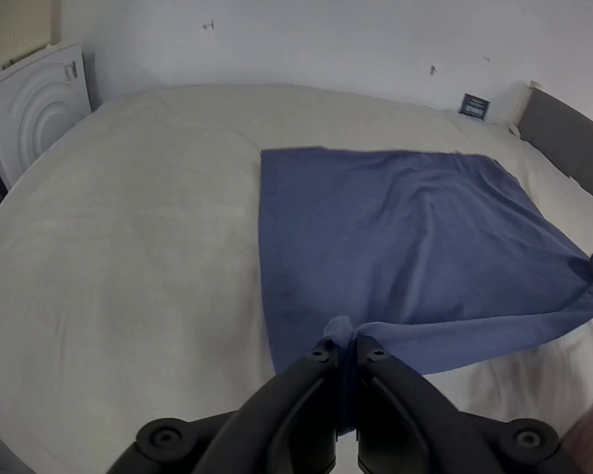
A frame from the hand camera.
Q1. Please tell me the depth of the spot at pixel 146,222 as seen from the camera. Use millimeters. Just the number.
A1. 322

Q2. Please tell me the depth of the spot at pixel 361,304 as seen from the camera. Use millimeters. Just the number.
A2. 257

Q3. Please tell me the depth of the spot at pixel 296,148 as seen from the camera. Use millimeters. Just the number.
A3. 466

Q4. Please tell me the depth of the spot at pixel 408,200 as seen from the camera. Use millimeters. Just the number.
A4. 378

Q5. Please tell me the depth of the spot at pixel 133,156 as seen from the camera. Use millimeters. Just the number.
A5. 437

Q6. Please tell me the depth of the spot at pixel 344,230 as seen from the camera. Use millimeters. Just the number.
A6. 331

